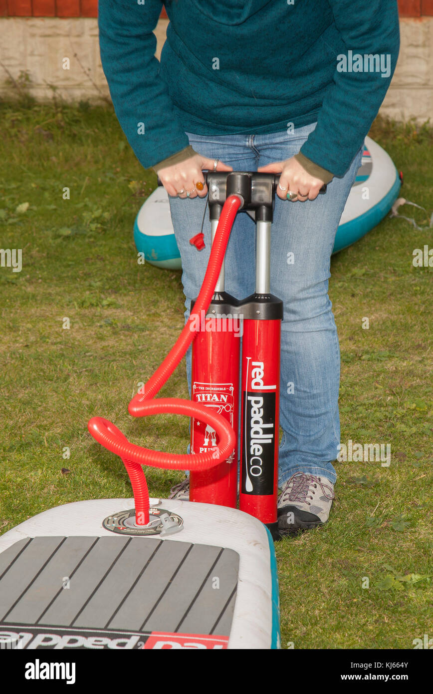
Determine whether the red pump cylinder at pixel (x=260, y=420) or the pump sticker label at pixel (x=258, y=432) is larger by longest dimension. The bigger one is the red pump cylinder.
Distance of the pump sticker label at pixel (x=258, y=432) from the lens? Somewhere near 2.39 m.
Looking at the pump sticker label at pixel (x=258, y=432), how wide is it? About 0.07 m, judging by the image.
